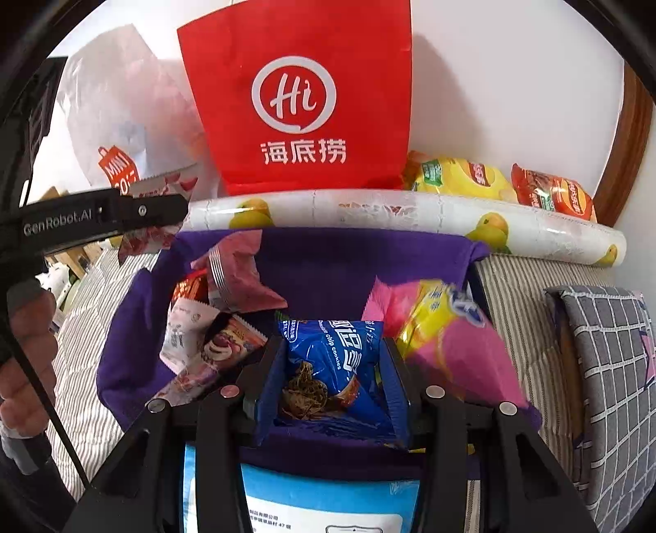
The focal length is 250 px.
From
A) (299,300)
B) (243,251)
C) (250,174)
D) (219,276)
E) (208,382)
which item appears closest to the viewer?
(208,382)

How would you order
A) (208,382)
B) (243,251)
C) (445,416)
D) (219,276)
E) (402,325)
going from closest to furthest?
(445,416)
(402,325)
(208,382)
(219,276)
(243,251)

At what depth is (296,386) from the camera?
4.20 inches

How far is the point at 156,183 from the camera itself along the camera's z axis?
0.469ft

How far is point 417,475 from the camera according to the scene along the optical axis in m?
0.103

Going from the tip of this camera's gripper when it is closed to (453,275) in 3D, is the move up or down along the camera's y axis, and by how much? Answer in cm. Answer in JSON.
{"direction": "up", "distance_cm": 3.9}

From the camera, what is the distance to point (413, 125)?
307mm

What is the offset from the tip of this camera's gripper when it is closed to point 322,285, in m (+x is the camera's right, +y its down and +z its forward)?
(-0.012, -0.031, 0.110)

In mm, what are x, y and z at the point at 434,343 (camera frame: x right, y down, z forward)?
(48, 31, 110)

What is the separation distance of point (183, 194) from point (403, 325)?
162 millimetres

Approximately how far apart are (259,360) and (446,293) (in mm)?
153

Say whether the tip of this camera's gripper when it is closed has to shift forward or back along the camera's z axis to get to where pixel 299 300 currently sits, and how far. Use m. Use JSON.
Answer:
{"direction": "forward", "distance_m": 0.101}

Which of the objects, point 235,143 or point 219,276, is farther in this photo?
point 235,143

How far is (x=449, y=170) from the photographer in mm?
274

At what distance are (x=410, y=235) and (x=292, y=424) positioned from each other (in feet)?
0.630

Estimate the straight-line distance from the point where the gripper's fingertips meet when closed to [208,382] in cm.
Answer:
11.0

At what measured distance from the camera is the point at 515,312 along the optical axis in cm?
21.0

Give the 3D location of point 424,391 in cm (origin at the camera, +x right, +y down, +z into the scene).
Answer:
(3.0, 3.7, 7.4)

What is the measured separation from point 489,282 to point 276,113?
0.282 meters

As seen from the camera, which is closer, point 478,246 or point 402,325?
point 402,325

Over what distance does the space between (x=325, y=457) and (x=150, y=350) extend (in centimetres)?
19.0

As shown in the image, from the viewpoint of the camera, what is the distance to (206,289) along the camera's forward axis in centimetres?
21.3

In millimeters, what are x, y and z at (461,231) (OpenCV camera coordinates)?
(125, -47, 223)

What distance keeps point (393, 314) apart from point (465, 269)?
0.110 meters

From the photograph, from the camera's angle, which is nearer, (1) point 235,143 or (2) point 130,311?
(2) point 130,311

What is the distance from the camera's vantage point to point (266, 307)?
214 millimetres

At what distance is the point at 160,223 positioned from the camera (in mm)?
120
